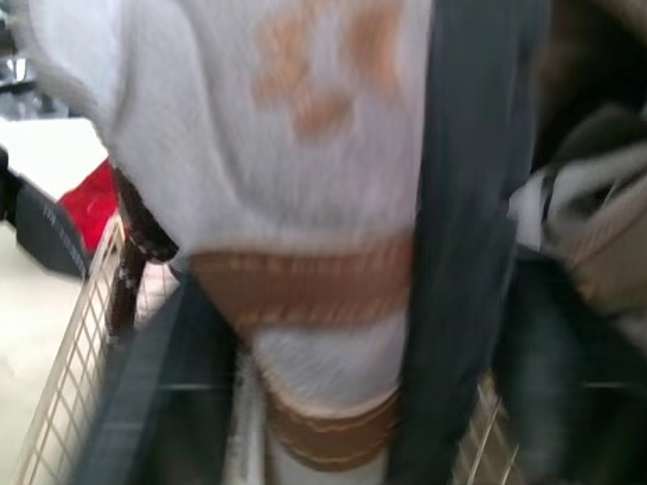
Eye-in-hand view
distance from camera to point [162, 43]:
6.1 centimeters
viewer distance to point [228, 288]:
6.1 centimeters
distance from camera to point [149, 107]:
6.2 centimeters
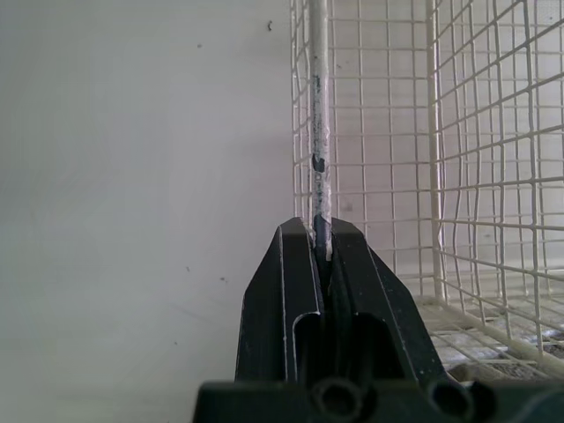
distance from camera to point [416, 201]:
18.0 centimeters
viewer distance to point [354, 22]:
17.8 centimeters
distance from camera to point [218, 16]:
17.1 centimeters
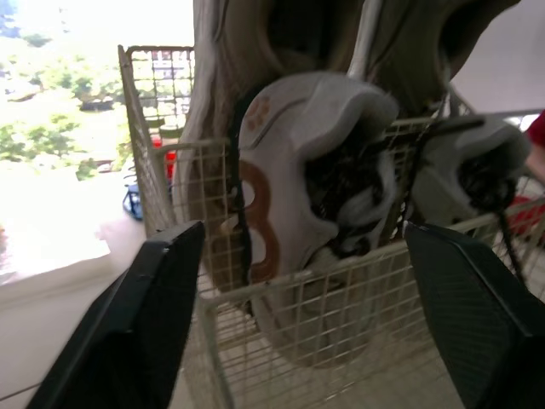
distance from camera to point [301, 85]:
13.6 centimeters
viewer distance to point [281, 128]:
13.6 centimeters
distance from camera to point [234, 38]:
16.6 centimeters
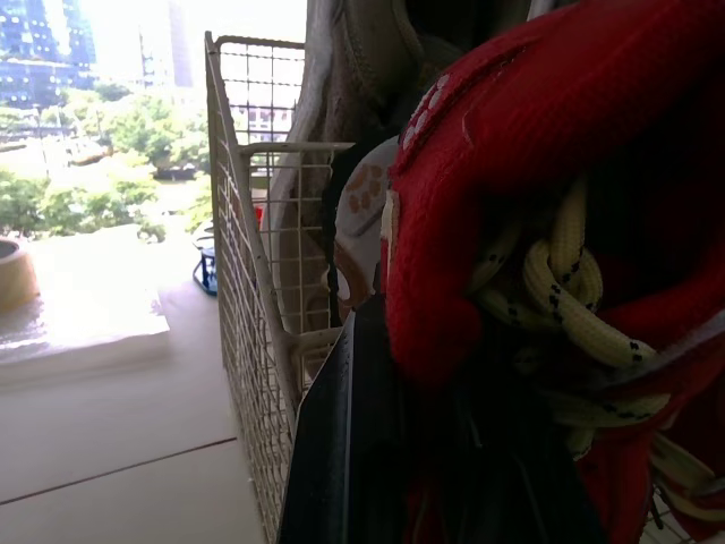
distance from camera to point [399, 387]:
6.1 centimeters
viewer distance to point [613, 496]:
8.4 centimeters
distance from camera to point [546, 323]:
6.3 centimeters
